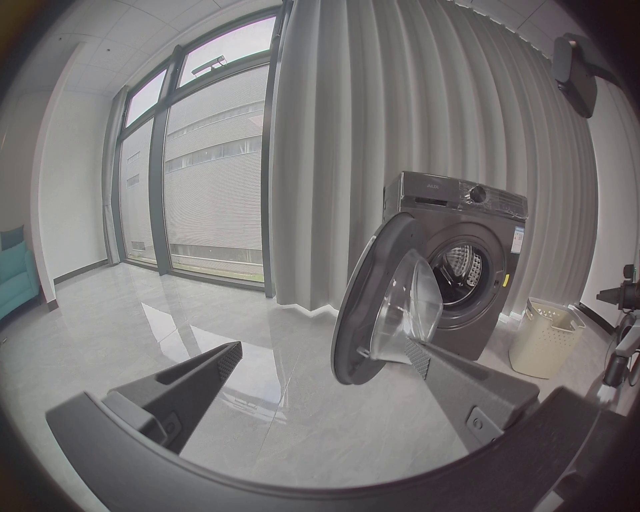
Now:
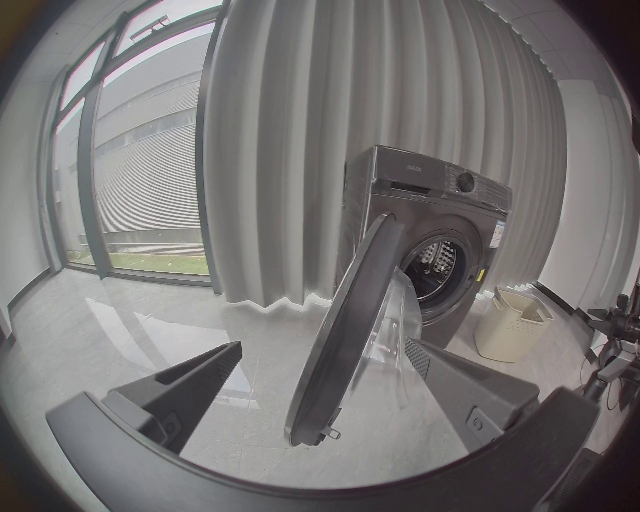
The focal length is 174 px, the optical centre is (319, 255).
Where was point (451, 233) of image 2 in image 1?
[471, 238]
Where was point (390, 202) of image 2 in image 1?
[415, 213]
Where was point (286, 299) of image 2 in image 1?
[330, 306]
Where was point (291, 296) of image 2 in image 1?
[334, 303]
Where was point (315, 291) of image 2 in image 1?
hidden
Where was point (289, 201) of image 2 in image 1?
[338, 219]
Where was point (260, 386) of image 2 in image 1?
[299, 372]
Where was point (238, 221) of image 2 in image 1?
[295, 234]
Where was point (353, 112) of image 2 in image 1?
[388, 145]
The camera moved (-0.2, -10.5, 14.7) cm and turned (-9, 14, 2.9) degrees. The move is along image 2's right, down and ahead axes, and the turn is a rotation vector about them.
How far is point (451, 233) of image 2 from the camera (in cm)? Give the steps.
Same point in image 1: (471, 238)
Lens distortion: too large to triangulate
Depth ≈ 46.9 cm
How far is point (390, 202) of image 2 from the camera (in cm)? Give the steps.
Same point in image 1: (415, 213)
Lens distortion: too large to triangulate
Depth ≈ 42.4 cm
